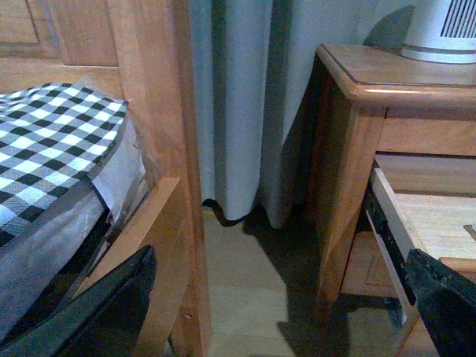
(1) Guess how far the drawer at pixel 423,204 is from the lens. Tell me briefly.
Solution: Looks like 42.3 cm.
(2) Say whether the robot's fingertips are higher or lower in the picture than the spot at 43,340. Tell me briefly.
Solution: The robot's fingertips are higher in the picture.
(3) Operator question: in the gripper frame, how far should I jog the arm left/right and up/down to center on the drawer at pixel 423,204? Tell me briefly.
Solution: Move 22.5 cm to the right and 15.5 cm down.
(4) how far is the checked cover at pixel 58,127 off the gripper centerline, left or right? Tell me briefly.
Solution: From here, 17.1 cm to the left.
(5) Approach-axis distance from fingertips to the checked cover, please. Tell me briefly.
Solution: Still 17.8 cm.
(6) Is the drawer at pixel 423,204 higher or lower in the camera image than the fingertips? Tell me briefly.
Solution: The drawer at pixel 423,204 is higher in the camera image.
